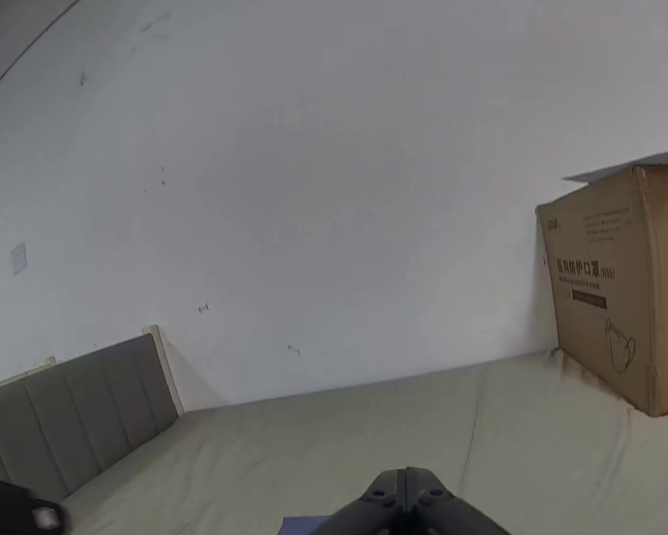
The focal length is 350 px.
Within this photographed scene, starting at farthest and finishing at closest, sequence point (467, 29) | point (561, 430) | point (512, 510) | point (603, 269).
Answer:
point (467, 29) > point (603, 269) > point (561, 430) > point (512, 510)

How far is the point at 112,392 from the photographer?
103.0cm

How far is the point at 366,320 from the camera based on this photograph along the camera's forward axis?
118.1 centimetres

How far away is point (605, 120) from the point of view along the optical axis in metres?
0.96

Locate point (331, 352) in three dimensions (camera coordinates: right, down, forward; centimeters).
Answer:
(-1.1, 29.1, 120.9)

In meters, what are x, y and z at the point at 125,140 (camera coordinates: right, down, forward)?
(-0.974, -0.604, 1.433)

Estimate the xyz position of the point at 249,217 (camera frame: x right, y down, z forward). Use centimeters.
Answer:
(-30.8, -18.6, 127.7)

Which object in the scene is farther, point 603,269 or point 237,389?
point 237,389

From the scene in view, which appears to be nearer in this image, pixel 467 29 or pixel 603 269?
pixel 603 269

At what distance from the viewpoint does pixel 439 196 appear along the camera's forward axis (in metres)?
1.12

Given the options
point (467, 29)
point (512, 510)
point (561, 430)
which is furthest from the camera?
point (467, 29)

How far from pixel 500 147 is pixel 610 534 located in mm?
1126

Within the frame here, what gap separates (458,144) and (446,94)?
7.63 inches

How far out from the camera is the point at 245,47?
4.245ft

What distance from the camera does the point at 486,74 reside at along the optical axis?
1.07 meters

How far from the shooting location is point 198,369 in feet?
4.40

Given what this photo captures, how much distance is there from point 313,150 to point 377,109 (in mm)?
263

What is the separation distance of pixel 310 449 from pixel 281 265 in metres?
0.66

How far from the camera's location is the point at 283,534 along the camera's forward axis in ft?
1.47

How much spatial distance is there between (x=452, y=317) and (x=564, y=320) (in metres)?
0.37

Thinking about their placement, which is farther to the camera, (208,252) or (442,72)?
(208,252)

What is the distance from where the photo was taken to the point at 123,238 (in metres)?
1.43

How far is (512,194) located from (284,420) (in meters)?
1.02
